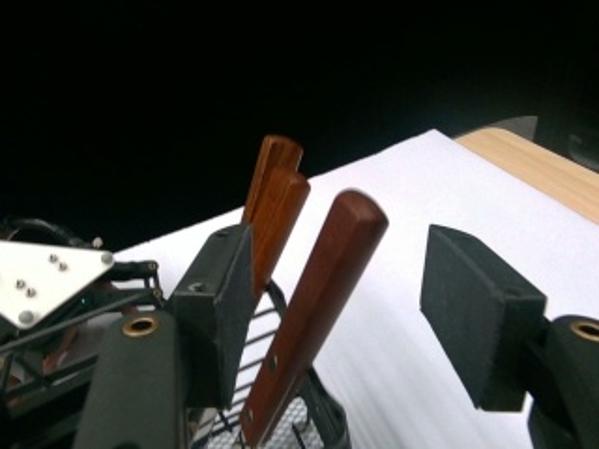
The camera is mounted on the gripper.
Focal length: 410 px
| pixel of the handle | (321, 300) |
